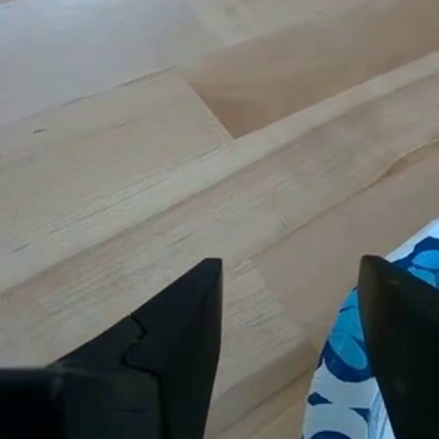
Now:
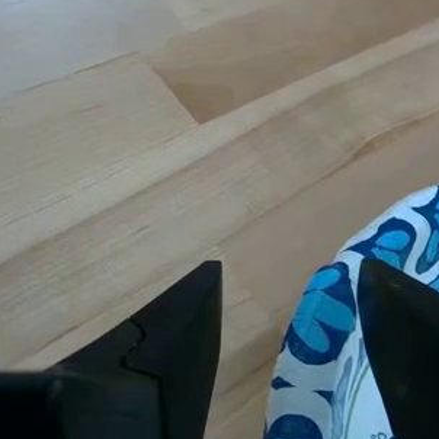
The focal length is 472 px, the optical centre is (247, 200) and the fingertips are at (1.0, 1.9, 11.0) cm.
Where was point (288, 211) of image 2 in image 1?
[322, 227]
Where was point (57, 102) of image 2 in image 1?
[98, 115]
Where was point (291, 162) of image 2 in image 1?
[324, 177]
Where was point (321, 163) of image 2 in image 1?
[355, 179]
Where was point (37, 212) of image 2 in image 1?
[80, 222]
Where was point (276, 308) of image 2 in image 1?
[309, 323]
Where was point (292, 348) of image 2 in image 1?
[329, 364]
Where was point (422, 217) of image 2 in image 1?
out of view
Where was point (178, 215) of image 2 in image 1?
[212, 228]
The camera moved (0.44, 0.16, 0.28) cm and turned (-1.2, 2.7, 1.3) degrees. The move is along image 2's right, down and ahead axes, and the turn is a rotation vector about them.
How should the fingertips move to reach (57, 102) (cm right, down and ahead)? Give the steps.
In image 1: (98, 115)
Lens distortion: small, but the parallax is too slight for a reliable depth
Depth by eye: about 17.8 cm
Right of the camera = (x - centre x) * depth / focal length = (57 - 247) * 17.8 / 472 = -7.2 cm
Down from the camera = (y - centre y) * depth / focal length = (102 - 200) * 17.8 / 472 = -3.7 cm
From the fingertips = (right, down, depth) - fingertips = (-7.2, -3.7, 17.8) - (1.0, 1.9, 11.0) = (-8.2, -5.6, 6.8) cm
If I closed now, would that point be between the fingertips? no
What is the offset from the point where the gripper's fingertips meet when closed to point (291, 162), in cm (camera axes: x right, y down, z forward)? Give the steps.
In image 1: (324, 177)
Lens distortion: small
Corrected for the turn = (324, 177) rotated by (1.2, -2.7, -1.3) degrees = (301, 166)
Shift in x = 301 - 291 = 10 px
Pixels from centre = 301 - 247 = 54 px
Depth = (focal length * move right - pixels from centre * move ahead) / shift = (472 * 0.44 - 54 * 0.28) / 10 = (207.68 - 15.12) / 10 = 192.56 / 10 = 19.3 cm
Right of the camera = (x - centre x) * depth / focal length = (291 - 247) * 19.3 / 472 = 1.8 cm
Down from the camera = (y - centre y) * depth / focal length = (162 - 200) * 19.3 / 472 = -1.6 cm
From the fingertips = (right, down, depth) - fingertips = (1.8, -1.6, 19.3) - (1.0, 1.9, 11.0) = (0.8, -3.5, 8.3) cm
If I closed now, would that point be between the fingertips? no
